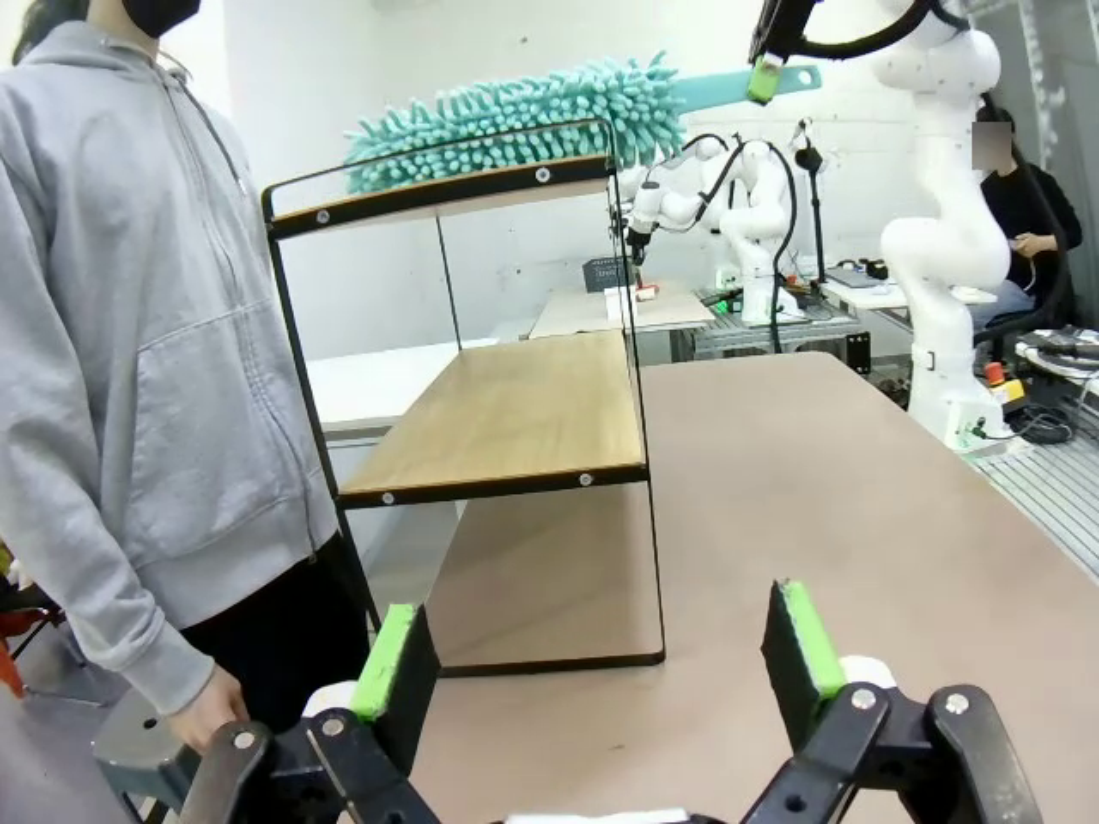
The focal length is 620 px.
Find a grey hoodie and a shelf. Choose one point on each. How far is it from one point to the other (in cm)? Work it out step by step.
Grey hoodie: pixel (138, 344), depth ≈ 45.7 cm
Shelf: pixel (497, 412), depth ≈ 49.6 cm
Difference in the image plane ≈ 32.1 cm
Depth difference = 49.6 - 45.7 = 3.9 cm
Straight-line distance = √(difference in the image plane² + depth difference²) = √(32.1² + 3.9²) = 32.3 cm
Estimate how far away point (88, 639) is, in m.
0.37
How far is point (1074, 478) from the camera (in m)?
0.76
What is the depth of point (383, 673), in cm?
11.1
